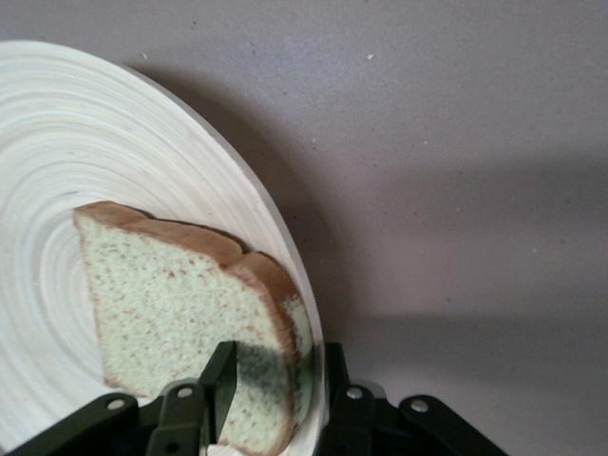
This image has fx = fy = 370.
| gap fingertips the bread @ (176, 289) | 5.8 centimeters |
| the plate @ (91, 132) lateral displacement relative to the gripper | left: 9.6 centimeters |
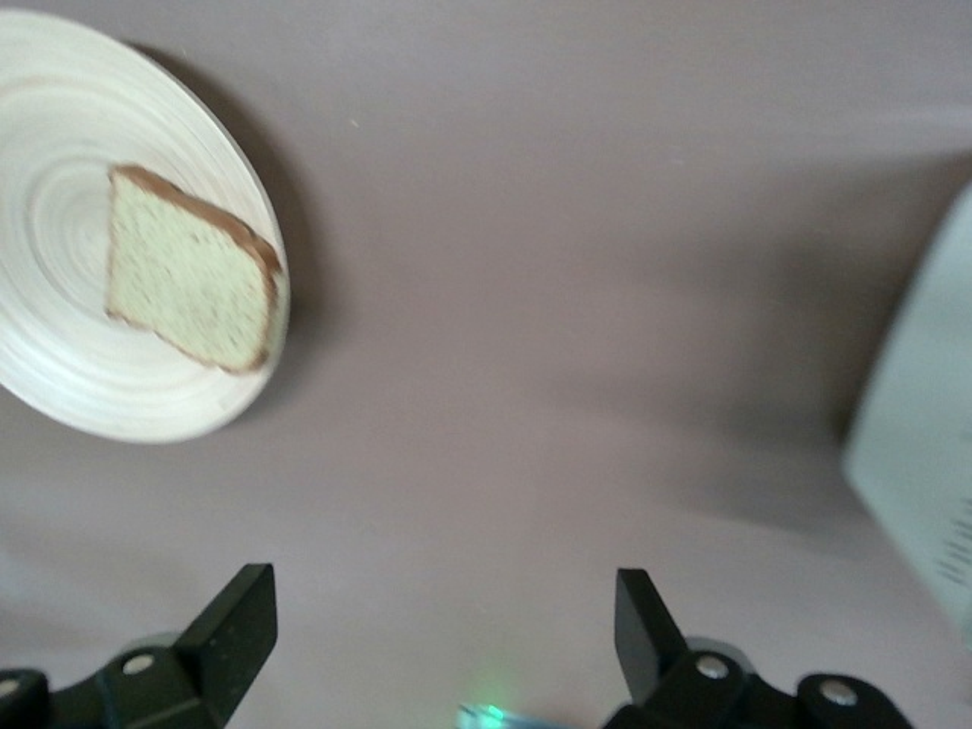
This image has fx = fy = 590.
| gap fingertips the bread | 34.1 centimeters |
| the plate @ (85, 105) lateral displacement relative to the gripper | left: 25.5 centimeters |
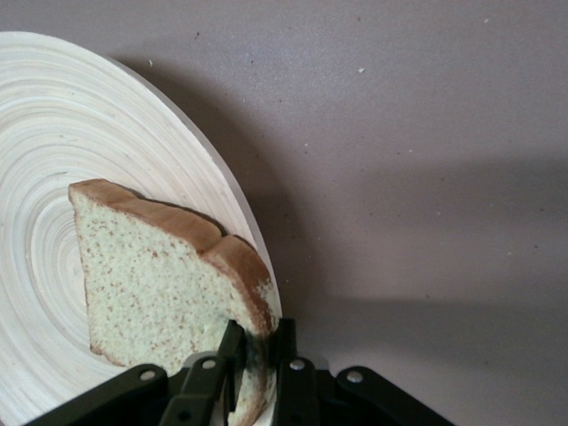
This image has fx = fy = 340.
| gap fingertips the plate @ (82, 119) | 14.8 centimeters |
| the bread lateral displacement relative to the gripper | left: 4.4 centimeters |
